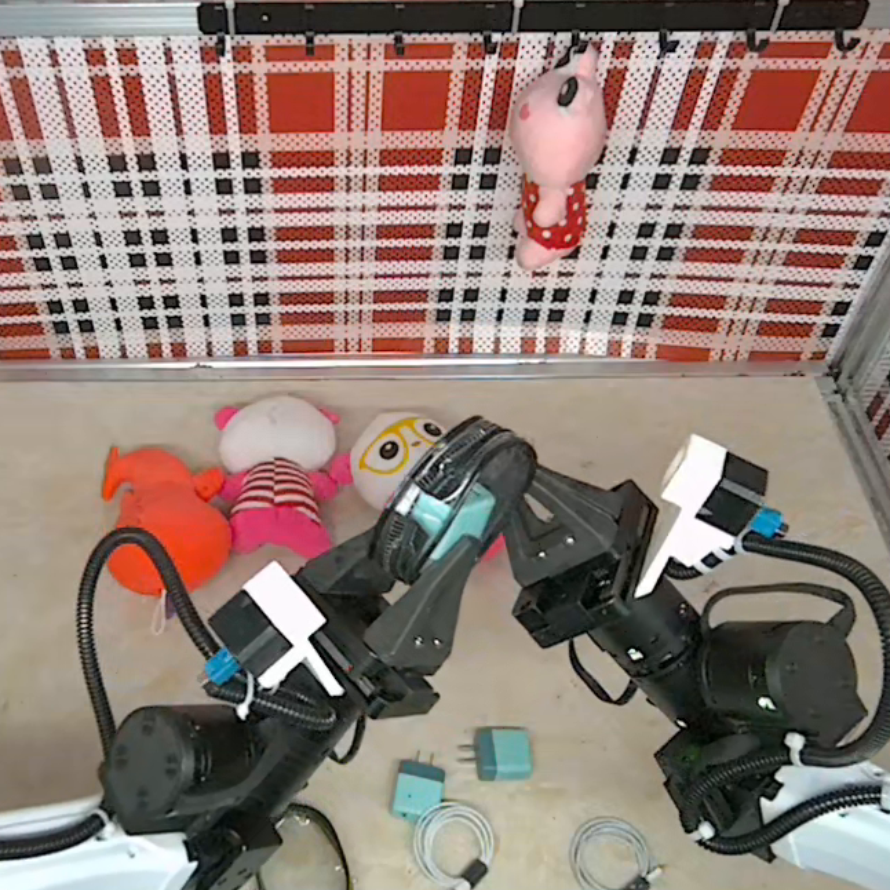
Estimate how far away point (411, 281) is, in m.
1.213
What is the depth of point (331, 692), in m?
0.538
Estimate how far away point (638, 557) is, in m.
0.576
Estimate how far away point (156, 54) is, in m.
0.966
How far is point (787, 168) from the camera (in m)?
1.075
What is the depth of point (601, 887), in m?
0.843
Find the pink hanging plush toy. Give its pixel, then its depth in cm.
(560, 110), 91.3 cm
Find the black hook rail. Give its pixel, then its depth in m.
(374, 15), 0.903 m
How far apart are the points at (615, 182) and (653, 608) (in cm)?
65.6
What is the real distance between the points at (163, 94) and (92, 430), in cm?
39.8
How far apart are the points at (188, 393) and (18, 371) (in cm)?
23.3
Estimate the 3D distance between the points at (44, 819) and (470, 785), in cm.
47.6
